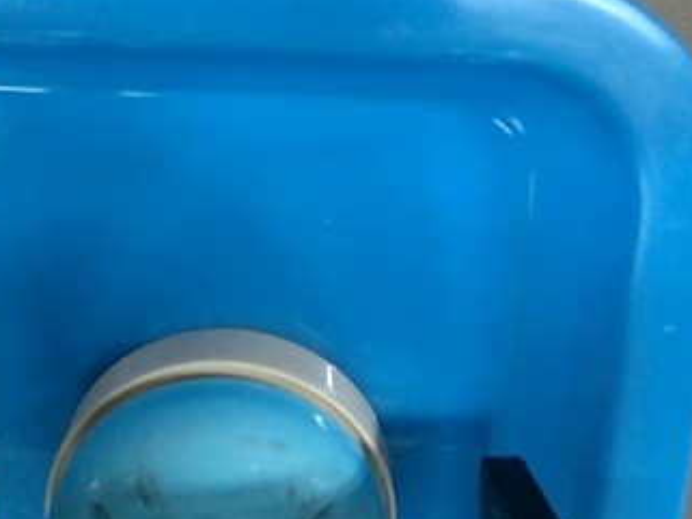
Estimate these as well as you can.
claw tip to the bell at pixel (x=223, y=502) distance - 3.8 centimetres
